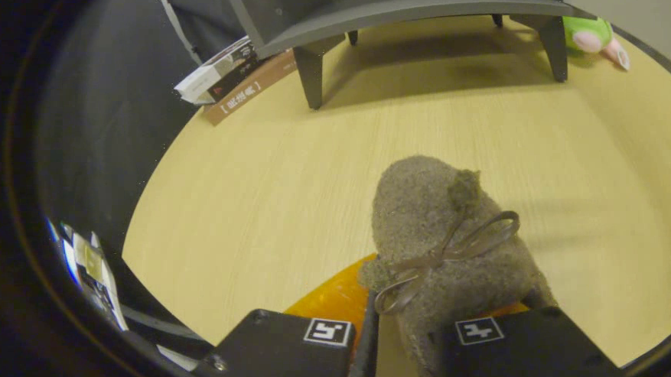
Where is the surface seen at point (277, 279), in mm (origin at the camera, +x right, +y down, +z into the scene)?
(-54, 89, 195)

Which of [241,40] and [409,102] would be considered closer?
[409,102]

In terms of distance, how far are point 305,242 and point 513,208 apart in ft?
0.562

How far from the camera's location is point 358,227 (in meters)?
0.199

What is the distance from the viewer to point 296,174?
0.893ft

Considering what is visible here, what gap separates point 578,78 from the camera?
19.5 centimetres

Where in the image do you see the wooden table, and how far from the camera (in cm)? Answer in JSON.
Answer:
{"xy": [591, 172], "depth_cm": 12.6}

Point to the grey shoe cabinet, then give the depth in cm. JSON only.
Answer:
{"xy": [409, 8], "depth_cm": 17.7}

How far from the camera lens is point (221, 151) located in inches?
15.35

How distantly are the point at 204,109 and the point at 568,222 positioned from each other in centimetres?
63.5

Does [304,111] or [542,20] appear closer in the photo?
[542,20]

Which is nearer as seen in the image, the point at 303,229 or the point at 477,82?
the point at 303,229

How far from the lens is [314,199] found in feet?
0.781

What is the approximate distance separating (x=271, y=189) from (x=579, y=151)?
327 mm

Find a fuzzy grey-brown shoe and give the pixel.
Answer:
[431,224]

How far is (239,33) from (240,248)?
81.2 cm

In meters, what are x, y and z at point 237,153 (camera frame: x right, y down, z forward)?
(-0.156, -0.056, 0.360)

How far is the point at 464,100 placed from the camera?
25.4 centimetres

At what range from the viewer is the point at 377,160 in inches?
9.43

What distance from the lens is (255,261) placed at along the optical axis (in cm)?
21.5
